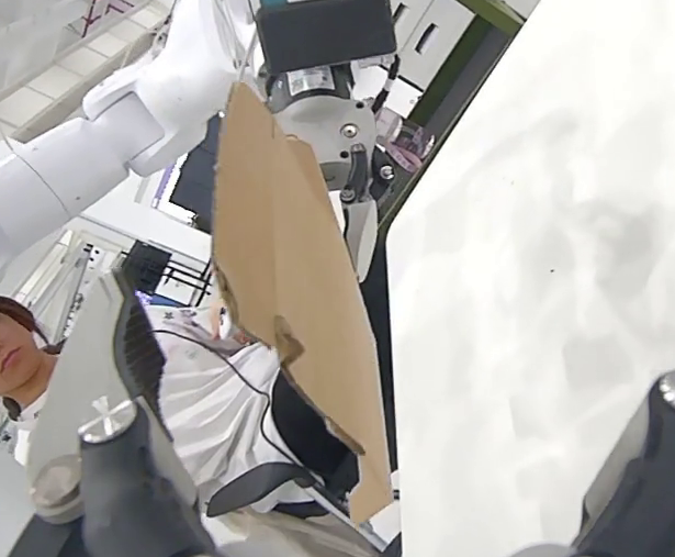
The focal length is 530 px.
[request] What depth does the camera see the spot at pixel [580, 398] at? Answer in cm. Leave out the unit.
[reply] 33.1
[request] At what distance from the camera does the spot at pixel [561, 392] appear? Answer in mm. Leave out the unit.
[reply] 348
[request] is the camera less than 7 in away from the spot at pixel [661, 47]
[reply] nope
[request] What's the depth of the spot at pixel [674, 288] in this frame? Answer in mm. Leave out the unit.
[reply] 282
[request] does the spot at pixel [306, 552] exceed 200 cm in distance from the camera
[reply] nope
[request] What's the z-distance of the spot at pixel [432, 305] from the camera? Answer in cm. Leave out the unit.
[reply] 57.4
